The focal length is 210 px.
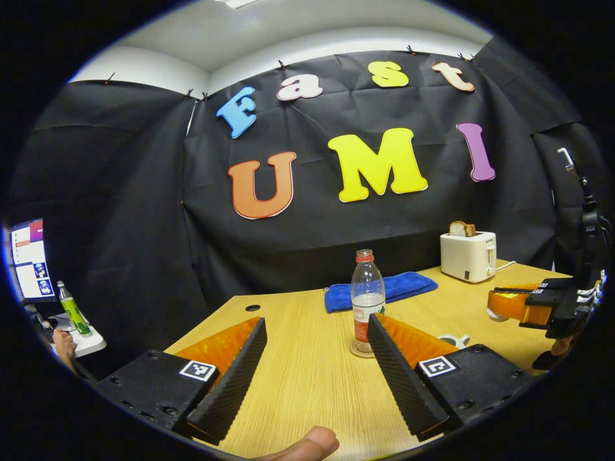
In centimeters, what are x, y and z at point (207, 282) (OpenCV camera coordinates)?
(-42.6, 24.7, 75.8)

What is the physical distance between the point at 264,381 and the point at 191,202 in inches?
30.84

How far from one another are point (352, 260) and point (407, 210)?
27.5 cm

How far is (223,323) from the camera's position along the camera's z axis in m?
0.470

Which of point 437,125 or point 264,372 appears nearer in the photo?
point 264,372

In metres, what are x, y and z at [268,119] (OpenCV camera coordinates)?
(-0.177, -0.554, 0.760)

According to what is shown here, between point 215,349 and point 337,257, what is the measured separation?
0.614 metres

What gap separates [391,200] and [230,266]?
66.6 cm

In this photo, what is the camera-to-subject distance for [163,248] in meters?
0.632

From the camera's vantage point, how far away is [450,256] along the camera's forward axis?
21.42 inches

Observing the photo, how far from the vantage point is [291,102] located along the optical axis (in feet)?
2.438

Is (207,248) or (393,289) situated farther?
(207,248)

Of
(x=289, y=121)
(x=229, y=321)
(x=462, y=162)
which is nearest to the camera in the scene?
(x=229, y=321)

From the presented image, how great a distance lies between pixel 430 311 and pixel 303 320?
31.2cm

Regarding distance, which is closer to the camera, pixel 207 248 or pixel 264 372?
pixel 264 372

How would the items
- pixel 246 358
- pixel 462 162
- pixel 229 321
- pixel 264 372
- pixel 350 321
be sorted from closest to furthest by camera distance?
pixel 246 358
pixel 264 372
pixel 350 321
pixel 229 321
pixel 462 162

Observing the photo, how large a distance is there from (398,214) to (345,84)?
2.344ft

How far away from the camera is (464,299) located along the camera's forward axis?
37.0cm

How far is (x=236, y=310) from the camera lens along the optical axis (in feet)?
1.873

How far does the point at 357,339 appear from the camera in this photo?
0.289 meters

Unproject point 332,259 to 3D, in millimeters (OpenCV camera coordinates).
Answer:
(86, 114, 686)

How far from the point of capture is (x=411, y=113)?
618 millimetres

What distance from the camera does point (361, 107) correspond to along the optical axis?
66.4cm
